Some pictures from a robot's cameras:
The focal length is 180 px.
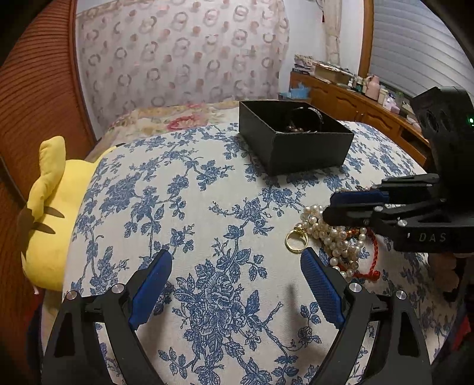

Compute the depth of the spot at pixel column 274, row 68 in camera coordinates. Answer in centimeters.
roughly 169.5 cm
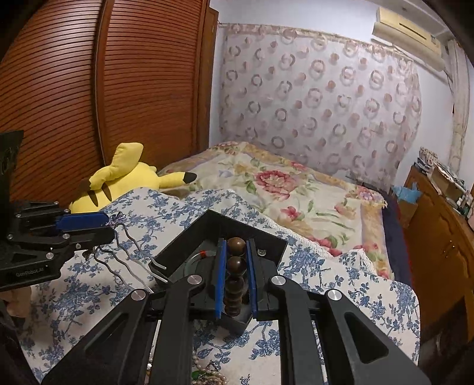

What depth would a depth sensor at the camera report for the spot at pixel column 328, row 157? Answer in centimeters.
roughly 177.0 cm
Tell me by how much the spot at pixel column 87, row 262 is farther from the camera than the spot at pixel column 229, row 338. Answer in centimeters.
roughly 5.2 cm
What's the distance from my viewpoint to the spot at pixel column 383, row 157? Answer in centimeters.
roughly 140.9 cm
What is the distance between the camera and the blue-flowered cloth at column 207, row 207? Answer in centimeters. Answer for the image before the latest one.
roughly 18.1 cm
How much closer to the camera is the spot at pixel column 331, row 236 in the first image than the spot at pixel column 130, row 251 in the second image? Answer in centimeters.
11.3 cm
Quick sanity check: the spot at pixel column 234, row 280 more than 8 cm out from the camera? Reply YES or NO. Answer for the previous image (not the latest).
YES
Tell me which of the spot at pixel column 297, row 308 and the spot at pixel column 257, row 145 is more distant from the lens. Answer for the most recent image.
the spot at pixel column 257, row 145
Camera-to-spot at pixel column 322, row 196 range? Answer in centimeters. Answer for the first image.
roughly 19.4 cm
